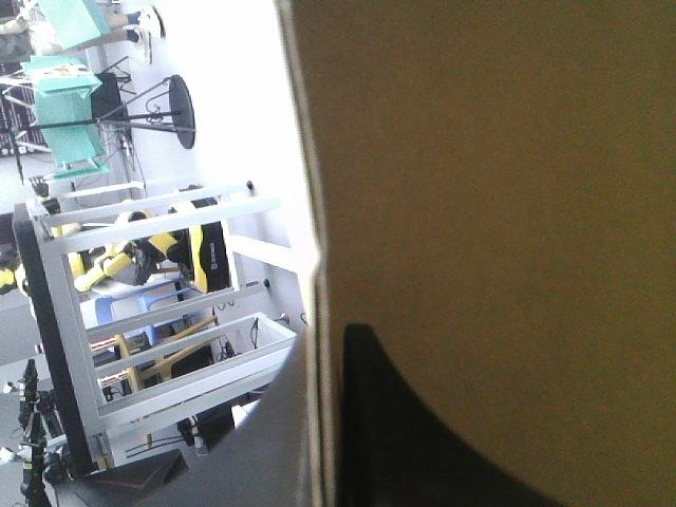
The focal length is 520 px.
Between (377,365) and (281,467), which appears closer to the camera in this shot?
(281,467)

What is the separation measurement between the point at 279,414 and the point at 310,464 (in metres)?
0.015

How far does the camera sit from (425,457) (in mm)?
68

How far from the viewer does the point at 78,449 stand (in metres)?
1.645

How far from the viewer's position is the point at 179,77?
371.8cm

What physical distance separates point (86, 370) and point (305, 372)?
1800 mm

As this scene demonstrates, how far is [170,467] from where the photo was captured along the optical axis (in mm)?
1643

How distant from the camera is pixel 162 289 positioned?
4148mm

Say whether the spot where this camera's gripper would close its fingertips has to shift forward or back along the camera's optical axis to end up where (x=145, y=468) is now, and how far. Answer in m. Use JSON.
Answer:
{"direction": "forward", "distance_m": 1.523}

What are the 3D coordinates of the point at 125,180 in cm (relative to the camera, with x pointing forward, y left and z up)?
(513.0, 203.0, 46.1)

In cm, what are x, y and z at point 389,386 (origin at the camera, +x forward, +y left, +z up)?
(8.9, -0.9, -2.7)

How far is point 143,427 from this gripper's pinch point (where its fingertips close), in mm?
2082

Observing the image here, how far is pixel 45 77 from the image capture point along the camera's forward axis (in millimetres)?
3639

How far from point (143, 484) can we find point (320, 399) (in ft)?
5.689

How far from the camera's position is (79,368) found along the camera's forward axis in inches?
64.98

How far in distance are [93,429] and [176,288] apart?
255.7 centimetres

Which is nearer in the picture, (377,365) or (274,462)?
(274,462)

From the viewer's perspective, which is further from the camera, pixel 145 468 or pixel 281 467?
pixel 145 468

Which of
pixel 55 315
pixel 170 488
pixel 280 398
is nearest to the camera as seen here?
pixel 170 488

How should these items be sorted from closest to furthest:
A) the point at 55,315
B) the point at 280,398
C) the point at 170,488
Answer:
the point at 170,488
the point at 280,398
the point at 55,315

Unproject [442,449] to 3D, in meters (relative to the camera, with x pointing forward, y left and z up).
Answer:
(0.070, -0.015, -0.030)

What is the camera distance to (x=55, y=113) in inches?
146.07

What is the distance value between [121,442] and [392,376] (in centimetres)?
205.5

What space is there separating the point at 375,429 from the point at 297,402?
14 mm

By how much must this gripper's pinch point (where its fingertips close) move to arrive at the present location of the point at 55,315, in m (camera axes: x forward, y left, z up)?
(1.488, 0.848, -0.238)

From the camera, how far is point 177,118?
389.6 centimetres
